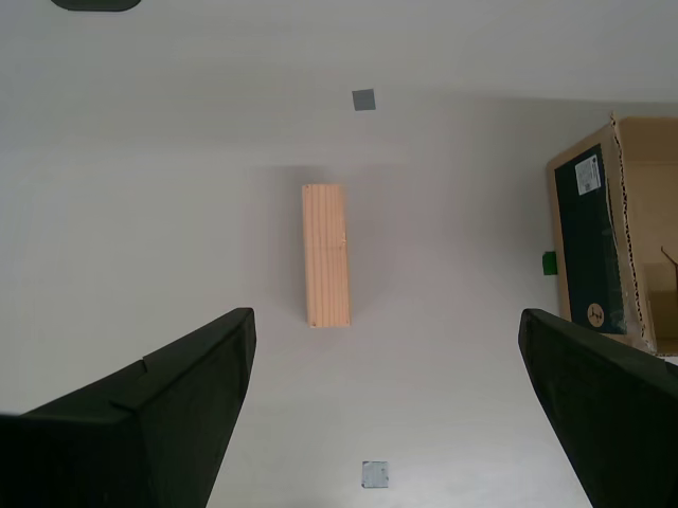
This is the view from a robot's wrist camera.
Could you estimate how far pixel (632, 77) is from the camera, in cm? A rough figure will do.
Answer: Around 47 cm
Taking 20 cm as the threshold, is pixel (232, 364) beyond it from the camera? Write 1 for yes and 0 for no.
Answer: 0
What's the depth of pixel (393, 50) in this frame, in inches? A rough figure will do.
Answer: Around 18 in
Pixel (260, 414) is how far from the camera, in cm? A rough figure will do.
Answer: Around 39 cm
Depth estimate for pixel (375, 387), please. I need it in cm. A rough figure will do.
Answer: Around 41 cm
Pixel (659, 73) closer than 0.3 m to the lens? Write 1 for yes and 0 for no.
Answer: 0
